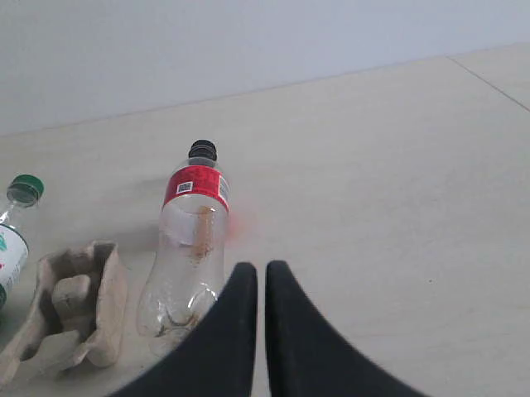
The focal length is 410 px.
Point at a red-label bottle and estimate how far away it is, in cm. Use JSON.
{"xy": [189, 240], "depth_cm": 36.5}
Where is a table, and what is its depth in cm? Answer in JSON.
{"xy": [493, 83], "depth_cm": 56.9}
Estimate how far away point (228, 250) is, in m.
0.38
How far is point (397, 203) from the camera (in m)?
0.40
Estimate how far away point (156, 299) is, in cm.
34.3
